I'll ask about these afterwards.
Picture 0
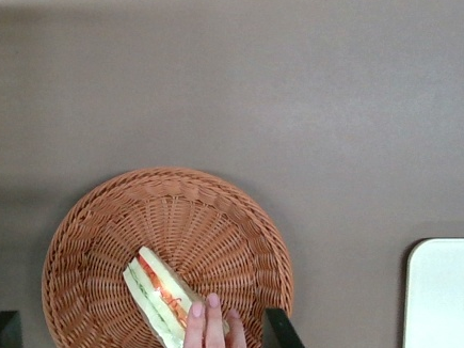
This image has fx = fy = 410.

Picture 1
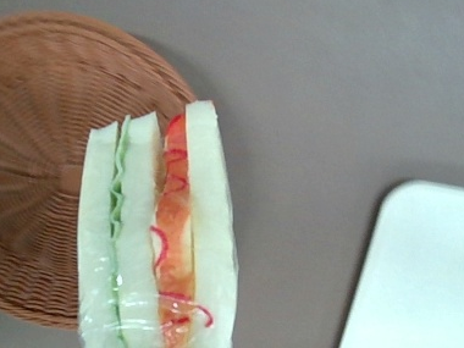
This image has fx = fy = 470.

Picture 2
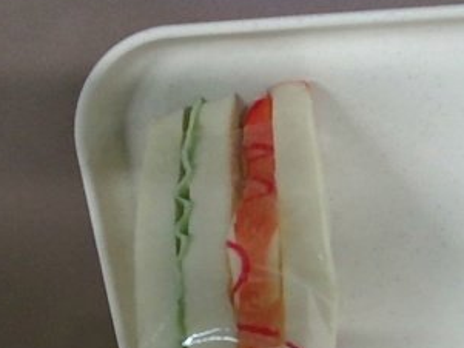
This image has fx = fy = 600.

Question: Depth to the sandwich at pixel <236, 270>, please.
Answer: 5.2 inches

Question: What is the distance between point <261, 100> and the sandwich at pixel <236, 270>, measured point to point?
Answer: 2.4 inches

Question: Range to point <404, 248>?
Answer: 7.5 inches

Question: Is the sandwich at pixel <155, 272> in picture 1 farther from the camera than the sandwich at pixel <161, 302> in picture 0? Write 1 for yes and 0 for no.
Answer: 0

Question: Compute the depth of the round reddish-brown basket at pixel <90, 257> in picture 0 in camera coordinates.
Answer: 20.0 inches

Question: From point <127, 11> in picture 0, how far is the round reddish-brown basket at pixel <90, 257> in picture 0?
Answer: 12.2 inches

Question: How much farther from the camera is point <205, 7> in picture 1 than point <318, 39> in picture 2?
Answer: 10.0 inches

